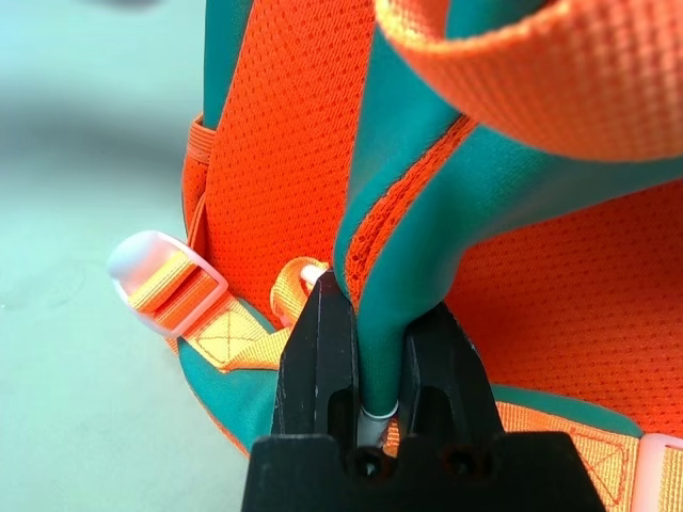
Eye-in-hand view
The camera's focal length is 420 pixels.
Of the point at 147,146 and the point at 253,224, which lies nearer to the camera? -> That's the point at 253,224.
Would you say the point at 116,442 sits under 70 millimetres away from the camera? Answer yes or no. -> No.
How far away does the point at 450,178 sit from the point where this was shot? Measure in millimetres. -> I'd say 66 millimetres.
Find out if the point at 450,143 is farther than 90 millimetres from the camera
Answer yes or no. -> No.
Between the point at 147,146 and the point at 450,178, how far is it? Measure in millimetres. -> Just about 271 millimetres.
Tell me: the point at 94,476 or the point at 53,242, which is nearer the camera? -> The closer one is the point at 94,476.
